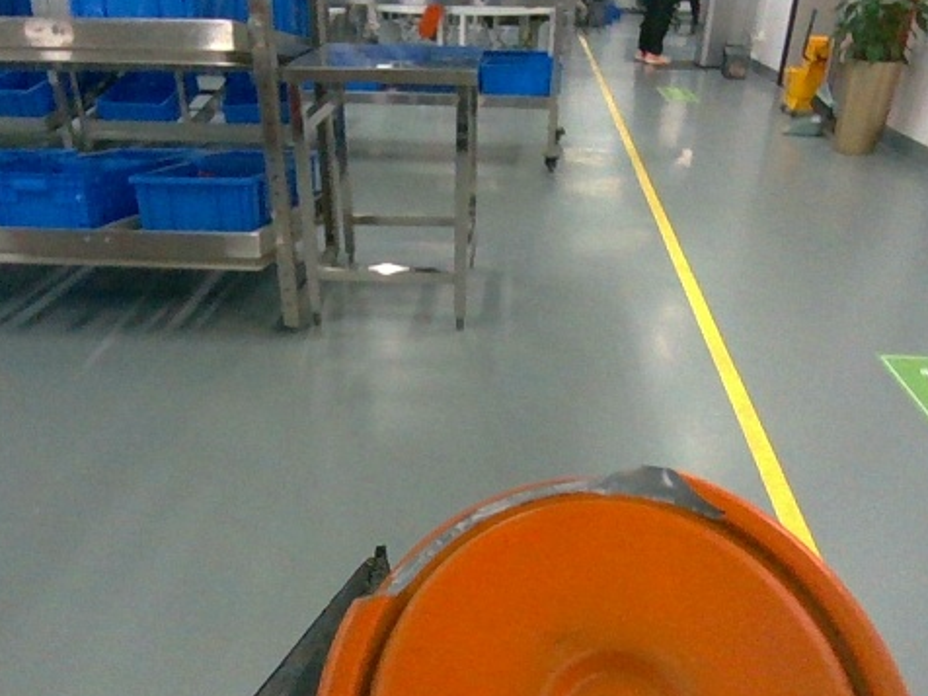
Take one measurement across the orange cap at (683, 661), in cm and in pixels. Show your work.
Real size ≈ 5.1 cm
Edges: (324, 661), (893, 661)
Size in the image = 893 − 324 = 569 px
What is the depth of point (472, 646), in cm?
6.7
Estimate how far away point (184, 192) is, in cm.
218.2
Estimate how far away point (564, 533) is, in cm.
6.8
